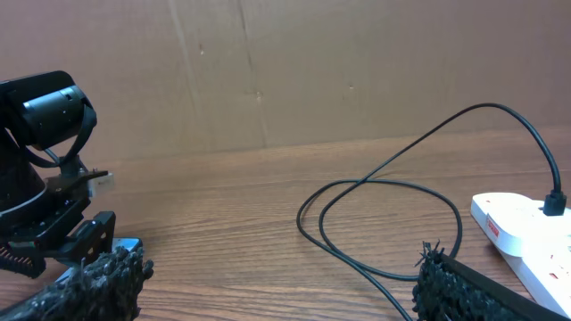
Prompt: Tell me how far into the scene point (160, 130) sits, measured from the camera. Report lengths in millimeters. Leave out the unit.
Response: 686

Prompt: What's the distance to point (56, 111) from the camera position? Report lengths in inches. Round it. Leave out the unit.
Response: 11

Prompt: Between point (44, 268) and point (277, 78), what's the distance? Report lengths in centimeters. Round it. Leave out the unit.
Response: 48

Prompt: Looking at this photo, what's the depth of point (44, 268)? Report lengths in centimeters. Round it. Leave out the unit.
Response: 36

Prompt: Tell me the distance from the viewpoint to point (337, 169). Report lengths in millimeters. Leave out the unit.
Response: 516

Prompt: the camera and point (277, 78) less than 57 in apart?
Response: yes

